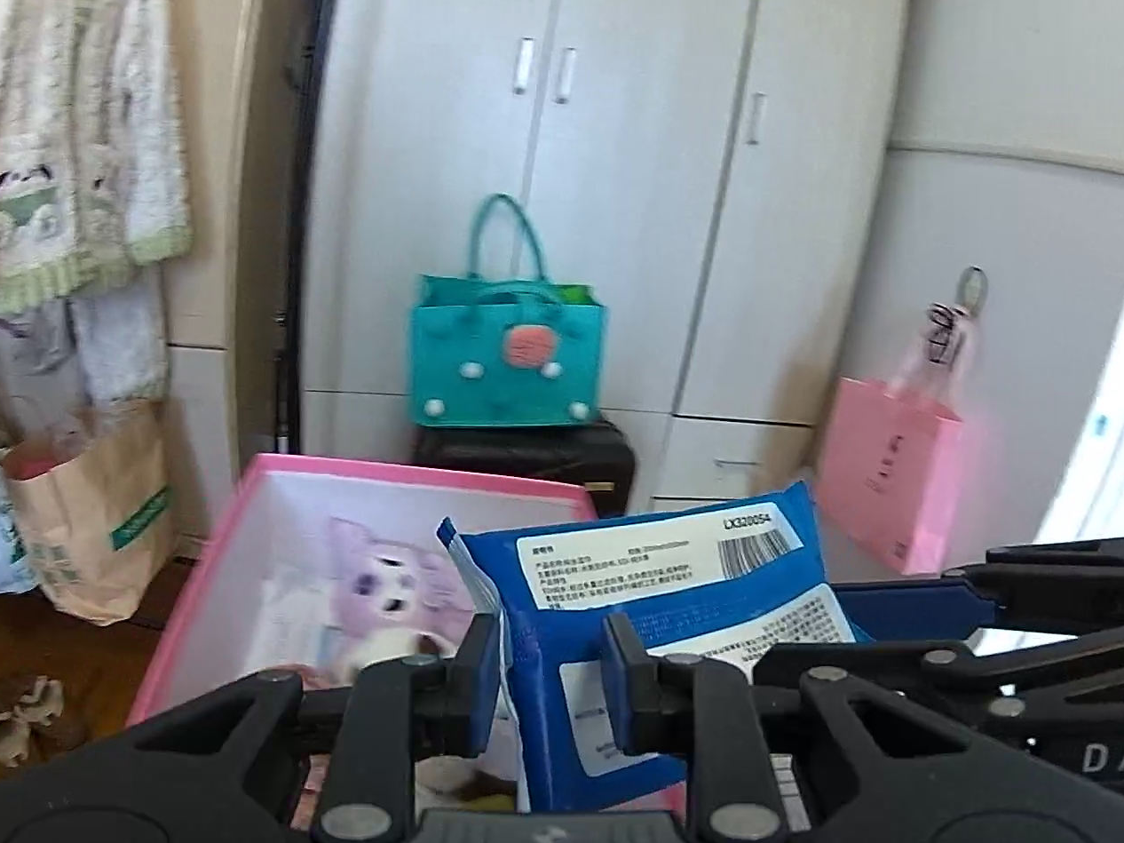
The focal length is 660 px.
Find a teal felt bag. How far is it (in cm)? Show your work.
Pixel: (495, 351)
Edge pixels: (413, 310), (605, 310)
Apparent span = 605 − 413 = 192 px
Real span ≈ 28.6 cm
Distance from the camera = focal length × real span ÷ apparent span = 660 × 28.6 ÷ 192 = 98.3 cm
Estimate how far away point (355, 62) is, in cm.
87.6
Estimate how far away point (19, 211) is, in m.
0.598
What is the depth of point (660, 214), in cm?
109.1
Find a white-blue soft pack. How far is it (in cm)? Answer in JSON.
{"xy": [727, 579], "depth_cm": 18.6}
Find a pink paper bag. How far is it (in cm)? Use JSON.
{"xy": [890, 467], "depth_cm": 100.9}
